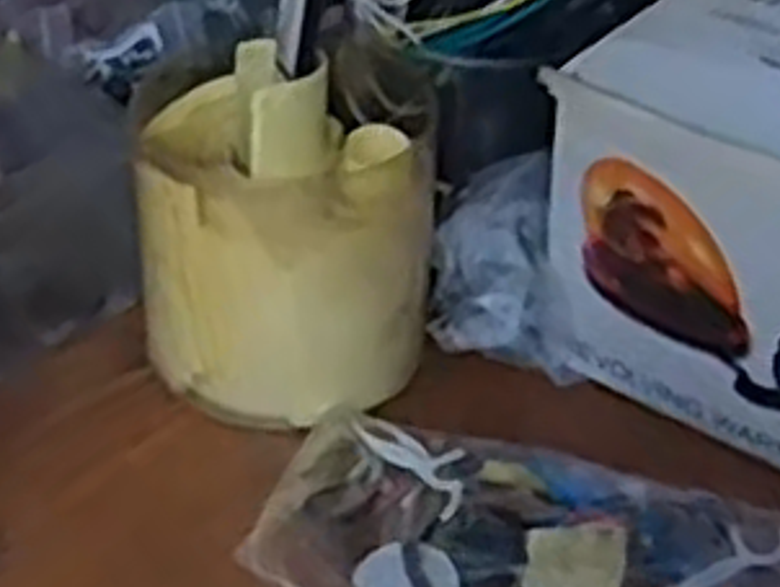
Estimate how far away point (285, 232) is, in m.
0.596
